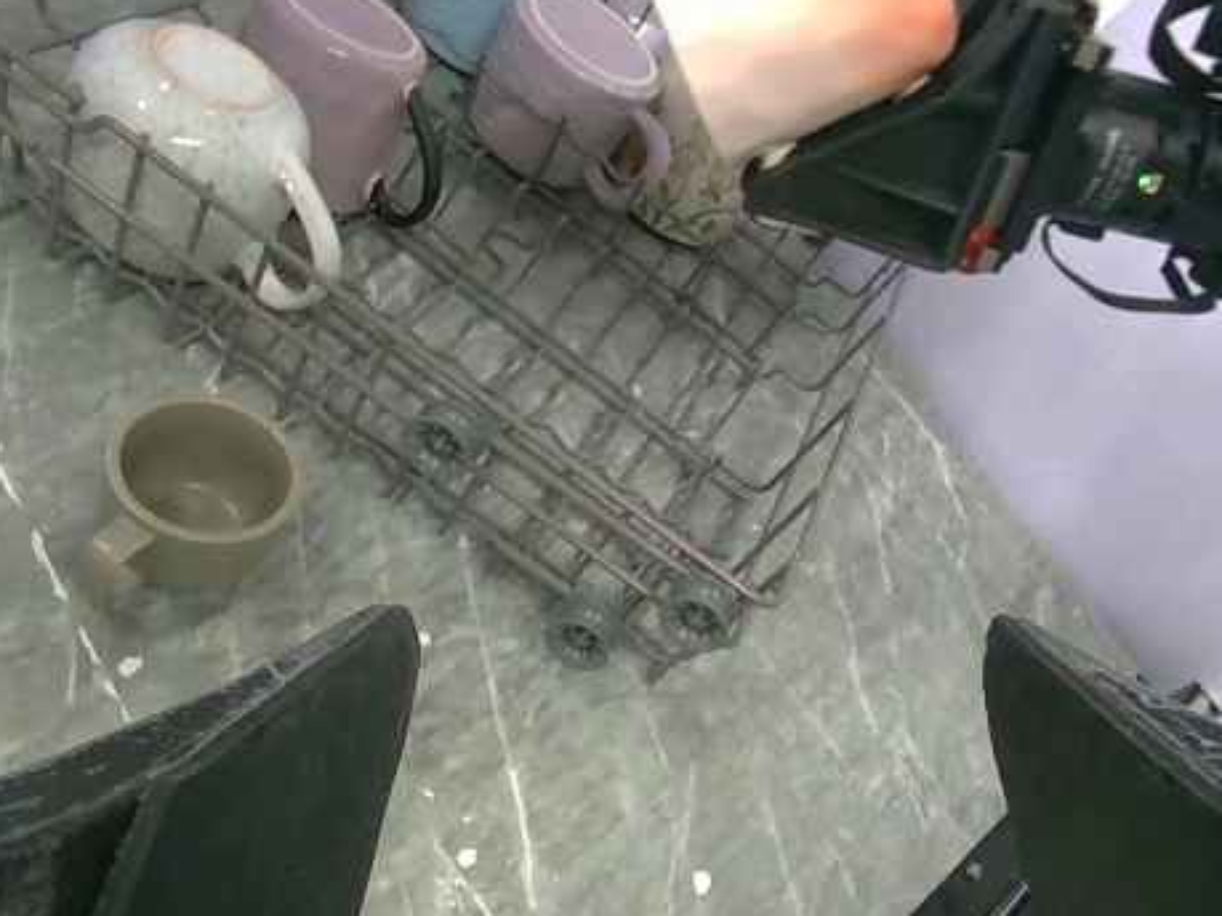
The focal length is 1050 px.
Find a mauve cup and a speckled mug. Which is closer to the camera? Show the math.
Mauve cup: at (565, 83), depth: about 61.2 cm
Speckled mug: at (174, 83), depth: about 40.9 cm
Depths: 40.9 < 61.2
Closer to the camera: speckled mug
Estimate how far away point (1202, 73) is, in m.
0.39
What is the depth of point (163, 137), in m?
0.40
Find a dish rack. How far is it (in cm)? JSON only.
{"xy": [608, 398], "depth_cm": 59.3}
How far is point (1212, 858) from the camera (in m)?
0.09
